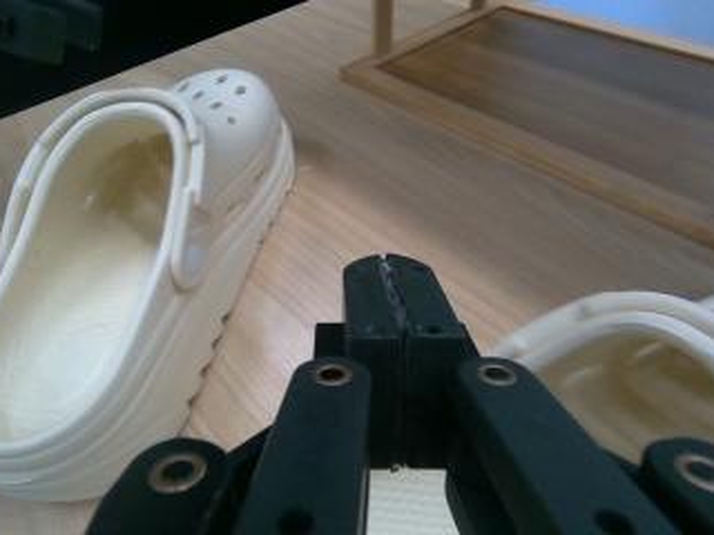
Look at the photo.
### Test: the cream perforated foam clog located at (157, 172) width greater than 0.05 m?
yes

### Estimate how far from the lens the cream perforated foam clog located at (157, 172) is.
Approximately 287 mm.

